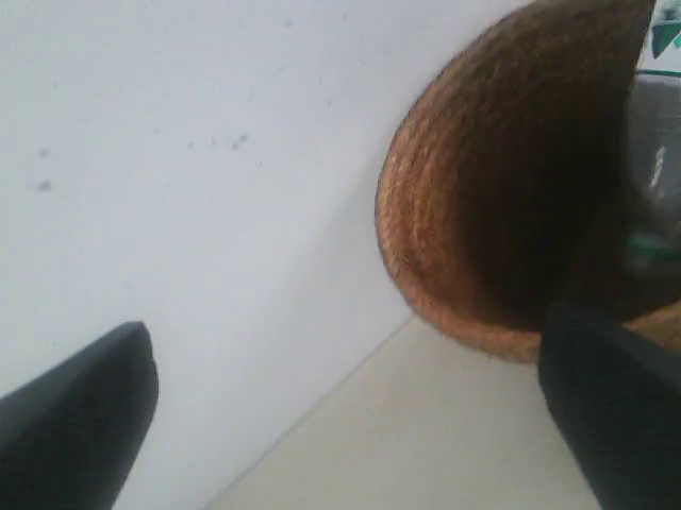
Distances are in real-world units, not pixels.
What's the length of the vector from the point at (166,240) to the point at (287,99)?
158 millimetres
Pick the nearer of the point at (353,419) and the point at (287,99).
the point at (287,99)
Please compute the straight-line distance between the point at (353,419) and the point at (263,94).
353 millimetres
